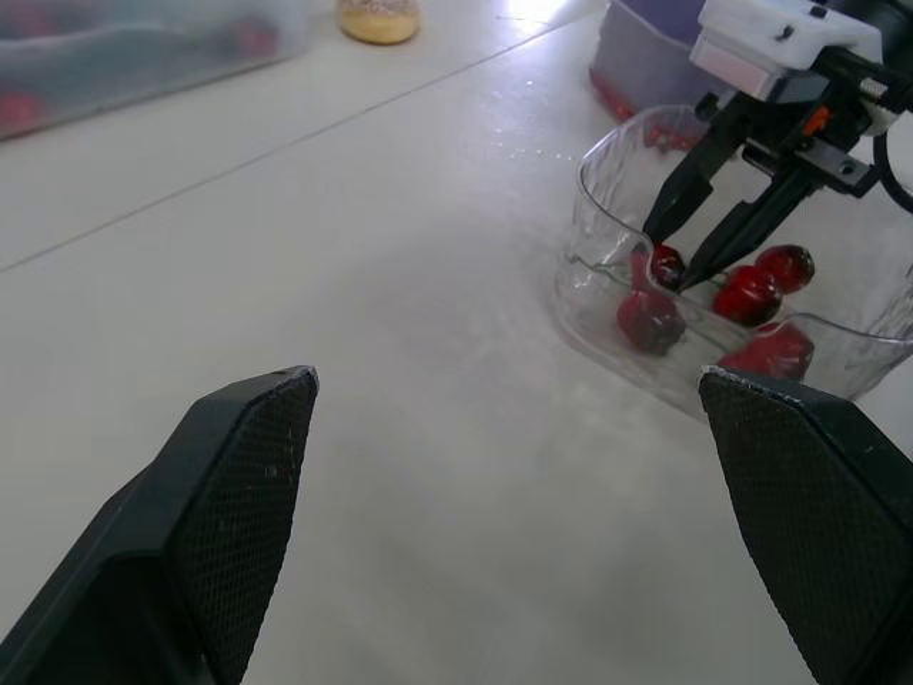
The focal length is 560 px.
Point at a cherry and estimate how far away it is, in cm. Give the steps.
Pixel: (788, 263)
Edges: (772, 249), (806, 283)
Size in the image = √((806 - 772)² + (283 - 249)²) = 48 px
Actual size ≈ 2.3 cm
Distance from the camera = focal length × actual size / size in the image = 560 × 2.3 / 48 = 26.8 cm
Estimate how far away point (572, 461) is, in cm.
22.4
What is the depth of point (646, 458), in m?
0.230
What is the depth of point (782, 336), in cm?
22.3
